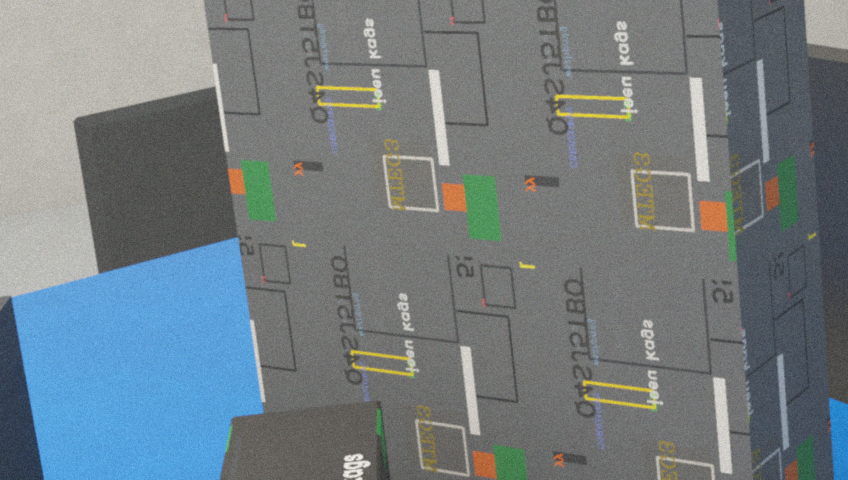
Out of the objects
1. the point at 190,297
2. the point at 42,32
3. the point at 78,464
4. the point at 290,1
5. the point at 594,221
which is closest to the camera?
the point at 594,221

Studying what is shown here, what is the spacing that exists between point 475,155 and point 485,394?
8.0cm

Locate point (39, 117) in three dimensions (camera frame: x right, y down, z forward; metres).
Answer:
(-0.763, -0.243, 4.040)

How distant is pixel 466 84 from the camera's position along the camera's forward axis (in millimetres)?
620

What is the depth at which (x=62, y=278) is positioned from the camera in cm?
360.2

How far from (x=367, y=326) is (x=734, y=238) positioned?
0.471 feet

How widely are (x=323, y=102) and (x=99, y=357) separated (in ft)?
1.488

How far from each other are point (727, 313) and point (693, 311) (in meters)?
0.011

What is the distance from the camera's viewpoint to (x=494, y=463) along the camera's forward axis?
658mm

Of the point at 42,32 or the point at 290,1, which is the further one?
the point at 42,32

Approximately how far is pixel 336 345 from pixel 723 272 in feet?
0.501

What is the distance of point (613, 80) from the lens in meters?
0.589

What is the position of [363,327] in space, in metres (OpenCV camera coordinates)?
(-0.020, 0.029, 0.673)

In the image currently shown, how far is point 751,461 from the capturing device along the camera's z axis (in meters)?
0.600

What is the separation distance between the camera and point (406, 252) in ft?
2.142

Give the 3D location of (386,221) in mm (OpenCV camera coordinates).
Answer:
(-12, -6, 654)

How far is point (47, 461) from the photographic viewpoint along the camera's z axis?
3.073ft

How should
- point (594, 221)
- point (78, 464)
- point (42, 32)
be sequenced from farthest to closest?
1. point (42, 32)
2. point (78, 464)
3. point (594, 221)

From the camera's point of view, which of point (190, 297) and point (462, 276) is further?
point (190, 297)

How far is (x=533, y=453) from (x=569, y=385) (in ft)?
0.098

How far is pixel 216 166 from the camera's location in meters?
2.205

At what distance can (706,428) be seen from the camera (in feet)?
1.988

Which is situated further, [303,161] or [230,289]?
[230,289]
